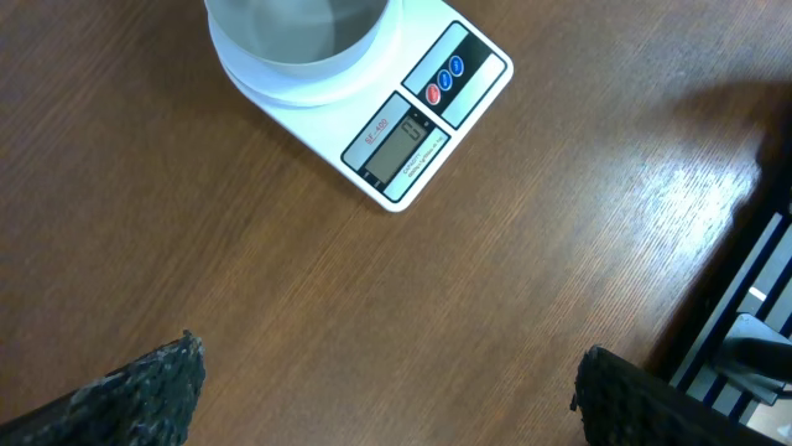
<question>Q: lateral offset of the display at <408, 135> from the end effector's fingertips. (Unit: m)</question>
<answer>0.009 to the right</answer>
<question>L/R offset to the scale at <386, 115> from the tips, in m?</question>
<answer>0.007 to the left</answer>
<question>After a 0.14 meters push forward along its pointing axis, is the end effector still shy of the display at <408, 135>? Reply YES or NO.</question>
<answer>YES</answer>
<question>The scale at <386, 115>: how far above or below the gripper axis, as the wrist camera sees it, in m?</question>
<answer>0.012 up</answer>
<question>If the end effector travels 0.1 meters straight along where it's pointed, does it stop short of the scale at <386, 115>? Reply YES or NO.</question>
<answer>YES</answer>
